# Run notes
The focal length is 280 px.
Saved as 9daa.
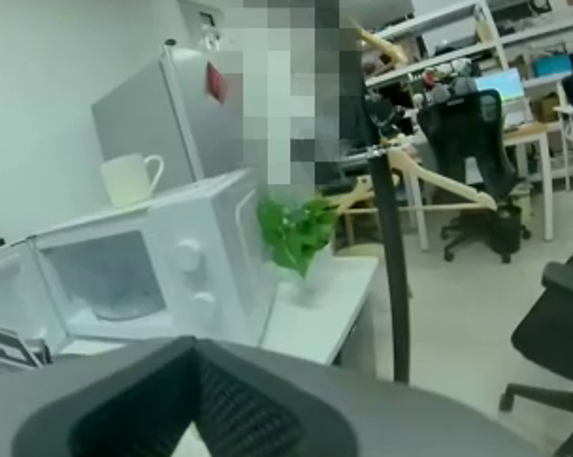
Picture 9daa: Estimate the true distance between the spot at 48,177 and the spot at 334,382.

1.34 m

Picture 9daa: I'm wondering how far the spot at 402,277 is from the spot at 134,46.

1.73 m

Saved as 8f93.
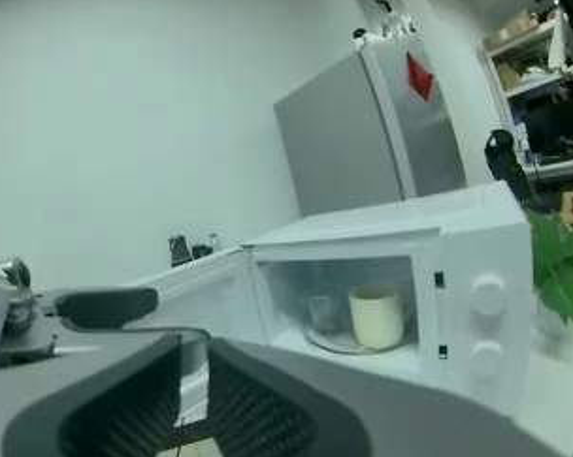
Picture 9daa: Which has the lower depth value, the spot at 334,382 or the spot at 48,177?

The spot at 334,382

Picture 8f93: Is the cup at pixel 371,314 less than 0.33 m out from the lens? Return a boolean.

False

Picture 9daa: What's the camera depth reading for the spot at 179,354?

0.09 m

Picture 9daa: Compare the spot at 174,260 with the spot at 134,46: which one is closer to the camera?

The spot at 174,260

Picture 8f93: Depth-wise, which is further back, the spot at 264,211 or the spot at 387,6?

The spot at 387,6

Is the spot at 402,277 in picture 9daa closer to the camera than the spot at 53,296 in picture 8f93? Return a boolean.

False

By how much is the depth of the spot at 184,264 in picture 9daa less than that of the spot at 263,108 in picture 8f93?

0.95 m

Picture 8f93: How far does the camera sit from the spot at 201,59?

1.15 m

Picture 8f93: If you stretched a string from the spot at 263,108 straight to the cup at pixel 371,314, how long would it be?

1.12 m

